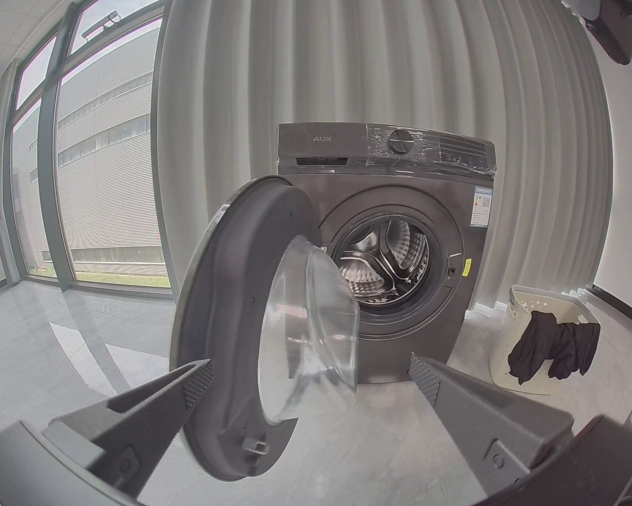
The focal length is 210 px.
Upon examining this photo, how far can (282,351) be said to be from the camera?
21.0 cm

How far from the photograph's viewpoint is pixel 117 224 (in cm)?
117.0

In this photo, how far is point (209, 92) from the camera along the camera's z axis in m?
0.707

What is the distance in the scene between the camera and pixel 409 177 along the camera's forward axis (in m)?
0.472

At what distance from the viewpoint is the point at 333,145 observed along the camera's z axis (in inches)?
17.90

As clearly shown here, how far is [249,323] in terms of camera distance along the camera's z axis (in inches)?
6.53

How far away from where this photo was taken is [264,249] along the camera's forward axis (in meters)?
0.191

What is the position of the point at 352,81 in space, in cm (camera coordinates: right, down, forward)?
(16.6, -75.7, 77.0)

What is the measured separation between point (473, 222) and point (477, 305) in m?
0.955

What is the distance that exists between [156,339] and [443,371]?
1.233 metres

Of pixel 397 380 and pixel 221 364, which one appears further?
pixel 397 380

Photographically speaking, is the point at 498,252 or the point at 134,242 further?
the point at 134,242

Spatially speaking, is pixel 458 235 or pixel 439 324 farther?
pixel 439 324

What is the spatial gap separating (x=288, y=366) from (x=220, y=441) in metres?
0.106

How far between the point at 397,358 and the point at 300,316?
0.582 m

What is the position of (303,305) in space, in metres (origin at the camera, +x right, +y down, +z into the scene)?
(-0.015, 0.061, 0.242)

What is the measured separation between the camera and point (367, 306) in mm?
653
